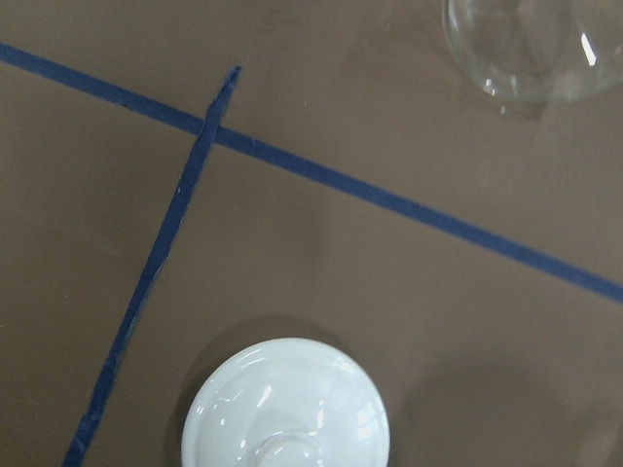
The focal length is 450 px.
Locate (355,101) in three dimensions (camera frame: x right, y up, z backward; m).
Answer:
(0.028, 0.087, -0.292)

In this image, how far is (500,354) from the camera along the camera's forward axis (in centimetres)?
28.9

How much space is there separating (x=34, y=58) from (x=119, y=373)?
192 mm

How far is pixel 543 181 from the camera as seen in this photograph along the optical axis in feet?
0.969

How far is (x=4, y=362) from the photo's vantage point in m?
0.247

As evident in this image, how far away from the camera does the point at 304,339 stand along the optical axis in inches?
10.90

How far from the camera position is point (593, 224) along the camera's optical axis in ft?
0.977

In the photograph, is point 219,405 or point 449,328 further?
point 449,328

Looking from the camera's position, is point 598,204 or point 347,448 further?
point 598,204

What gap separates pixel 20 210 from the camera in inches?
10.18

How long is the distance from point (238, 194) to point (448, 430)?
200 millimetres

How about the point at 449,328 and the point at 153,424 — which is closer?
the point at 153,424

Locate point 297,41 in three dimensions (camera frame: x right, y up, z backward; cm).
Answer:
(-0.9, 12.7, -29.4)

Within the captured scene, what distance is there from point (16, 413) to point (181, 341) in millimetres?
94

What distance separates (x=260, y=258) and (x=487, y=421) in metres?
0.177

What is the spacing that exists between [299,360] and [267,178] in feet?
0.375

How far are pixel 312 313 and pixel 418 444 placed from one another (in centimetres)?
10.5

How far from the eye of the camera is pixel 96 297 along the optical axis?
26.1 centimetres

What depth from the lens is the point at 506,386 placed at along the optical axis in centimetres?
28.9

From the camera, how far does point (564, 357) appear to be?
0.959ft

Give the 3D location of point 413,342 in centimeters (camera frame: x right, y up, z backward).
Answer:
(6.5, -6.8, -29.0)
